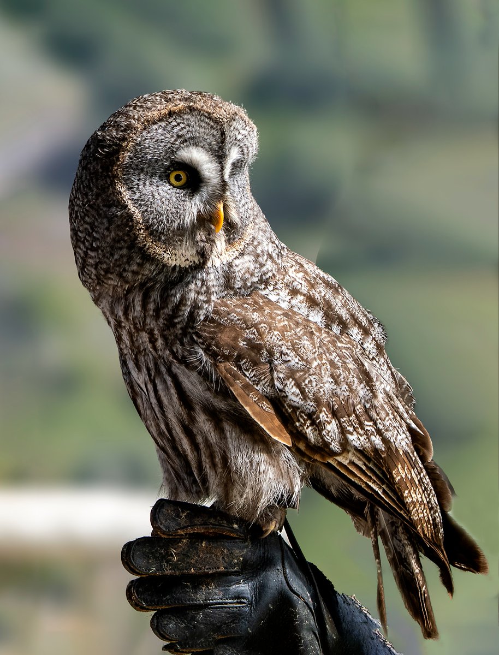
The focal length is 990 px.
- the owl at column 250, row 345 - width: 0.230m
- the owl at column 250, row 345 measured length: 0.590m
